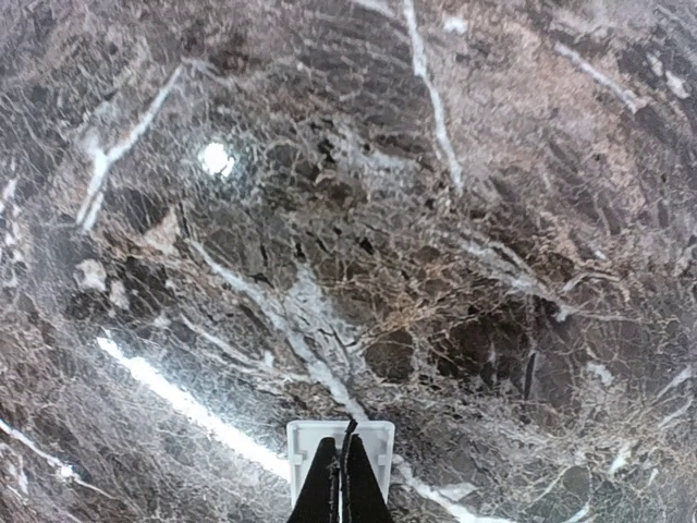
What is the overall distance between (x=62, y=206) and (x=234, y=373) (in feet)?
0.311

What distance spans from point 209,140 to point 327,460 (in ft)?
0.336

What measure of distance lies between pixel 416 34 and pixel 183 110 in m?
0.085

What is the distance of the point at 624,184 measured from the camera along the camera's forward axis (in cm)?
10.8

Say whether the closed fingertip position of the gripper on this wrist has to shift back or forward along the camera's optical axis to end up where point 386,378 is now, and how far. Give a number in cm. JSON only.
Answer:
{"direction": "forward", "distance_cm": 2.0}

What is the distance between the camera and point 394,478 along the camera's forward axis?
11.4cm

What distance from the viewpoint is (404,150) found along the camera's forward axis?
112 mm

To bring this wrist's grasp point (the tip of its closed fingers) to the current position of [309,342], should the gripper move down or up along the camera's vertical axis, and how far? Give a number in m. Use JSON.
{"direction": "up", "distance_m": 0.027}

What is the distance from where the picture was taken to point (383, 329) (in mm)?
114

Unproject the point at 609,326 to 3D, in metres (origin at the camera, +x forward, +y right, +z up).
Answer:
(0.110, 0.098, -0.023)

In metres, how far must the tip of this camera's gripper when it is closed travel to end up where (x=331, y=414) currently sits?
0.022

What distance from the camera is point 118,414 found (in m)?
0.119

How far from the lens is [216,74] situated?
4.50 inches

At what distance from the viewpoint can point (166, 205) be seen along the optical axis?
116 mm

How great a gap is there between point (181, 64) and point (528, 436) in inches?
7.23

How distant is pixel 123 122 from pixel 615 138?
0.184 meters

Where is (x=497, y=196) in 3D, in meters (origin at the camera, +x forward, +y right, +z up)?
(0.111, 0.051, 0.021)

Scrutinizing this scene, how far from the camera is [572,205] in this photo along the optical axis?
11.0 cm

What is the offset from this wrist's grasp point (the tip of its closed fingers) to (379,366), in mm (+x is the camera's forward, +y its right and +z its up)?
(20, 13, 19)

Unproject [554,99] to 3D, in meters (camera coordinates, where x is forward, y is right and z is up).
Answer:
(0.109, 0.077, 0.058)

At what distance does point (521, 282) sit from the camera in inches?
4.37

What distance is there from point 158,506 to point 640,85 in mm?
264
